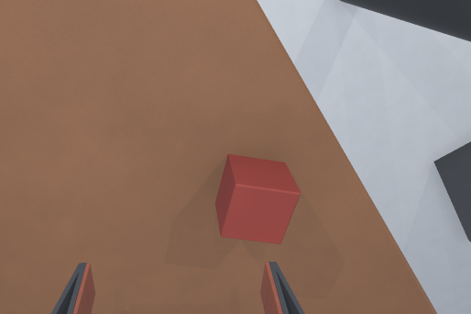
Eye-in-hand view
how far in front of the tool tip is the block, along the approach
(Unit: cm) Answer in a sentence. Ignoring sideways offset, the block is ahead of the fingertips along the approach axis by 4 cm.
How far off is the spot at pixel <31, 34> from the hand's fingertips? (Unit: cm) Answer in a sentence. Right now, the spot at pixel <31, 34> is 11 cm from the gripper tips.
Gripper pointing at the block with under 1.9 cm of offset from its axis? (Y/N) N
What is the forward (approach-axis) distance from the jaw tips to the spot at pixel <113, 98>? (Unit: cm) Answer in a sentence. The axial distance from the jaws to the spot at pixel <113, 98> is 7 cm.
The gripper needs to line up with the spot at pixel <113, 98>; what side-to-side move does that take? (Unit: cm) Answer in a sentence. Relative to the jaws, the side-to-side position of the spot at pixel <113, 98> is 3 cm to the left.
